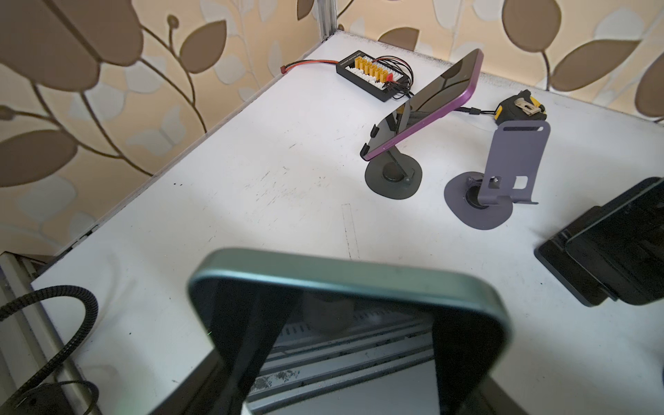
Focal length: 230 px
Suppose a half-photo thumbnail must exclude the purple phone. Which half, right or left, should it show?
Left

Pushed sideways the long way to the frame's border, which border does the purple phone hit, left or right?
Left

